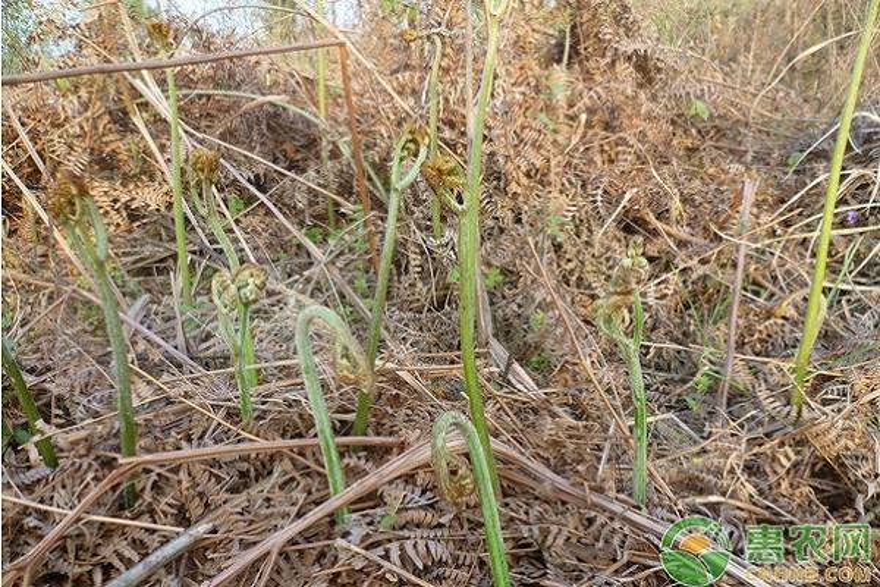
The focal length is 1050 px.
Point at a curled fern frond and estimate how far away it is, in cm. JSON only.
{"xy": [387, 251], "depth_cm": 81.6}
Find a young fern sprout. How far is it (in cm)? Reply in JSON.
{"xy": [97, 259], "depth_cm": 72.5}
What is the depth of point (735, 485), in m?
0.889
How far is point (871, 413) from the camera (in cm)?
95.9
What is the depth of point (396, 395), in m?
0.935
